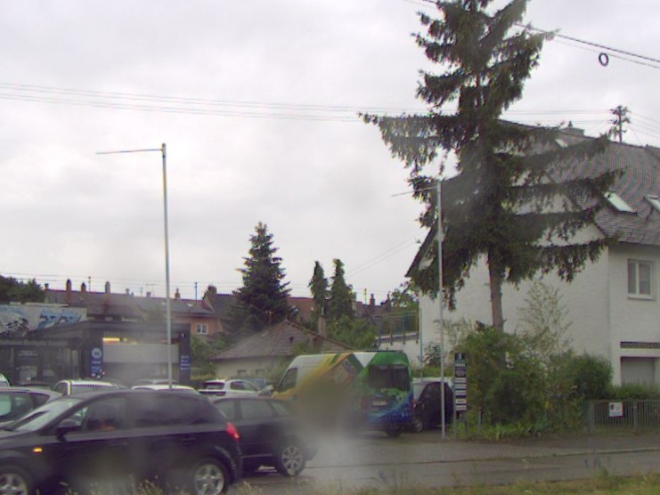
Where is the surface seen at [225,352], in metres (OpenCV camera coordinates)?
(-6.66, 6.43, 55.47)

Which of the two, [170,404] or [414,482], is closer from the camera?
[414,482]

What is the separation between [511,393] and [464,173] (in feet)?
21.5

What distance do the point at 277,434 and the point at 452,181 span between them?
14240mm

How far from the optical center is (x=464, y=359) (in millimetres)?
27058

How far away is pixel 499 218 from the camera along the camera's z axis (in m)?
27.5

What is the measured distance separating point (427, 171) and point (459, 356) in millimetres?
6257

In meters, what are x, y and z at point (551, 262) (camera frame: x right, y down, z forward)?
(8.27, 0.65, 35.55)

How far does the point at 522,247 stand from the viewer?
1069 inches

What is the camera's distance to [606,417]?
28.5 meters

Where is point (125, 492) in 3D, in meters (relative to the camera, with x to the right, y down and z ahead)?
(-2.17, 2.50, 8.96)

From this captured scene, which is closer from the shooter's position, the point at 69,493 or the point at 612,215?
the point at 69,493

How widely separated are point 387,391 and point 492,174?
7.10 m

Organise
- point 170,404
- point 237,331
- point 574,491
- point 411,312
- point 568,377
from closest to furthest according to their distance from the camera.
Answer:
point 574,491 → point 170,404 → point 568,377 → point 411,312 → point 237,331

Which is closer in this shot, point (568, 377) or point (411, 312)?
point (568, 377)

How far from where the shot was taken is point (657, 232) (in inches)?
1388

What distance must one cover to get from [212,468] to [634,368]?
88.1ft

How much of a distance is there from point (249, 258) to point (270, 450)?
4788cm

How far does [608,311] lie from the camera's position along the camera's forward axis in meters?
33.6

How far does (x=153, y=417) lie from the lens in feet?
35.7

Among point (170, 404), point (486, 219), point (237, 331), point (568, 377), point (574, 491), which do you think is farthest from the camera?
point (237, 331)

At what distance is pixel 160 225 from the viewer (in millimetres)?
20614

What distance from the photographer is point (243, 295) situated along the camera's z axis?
6301 cm
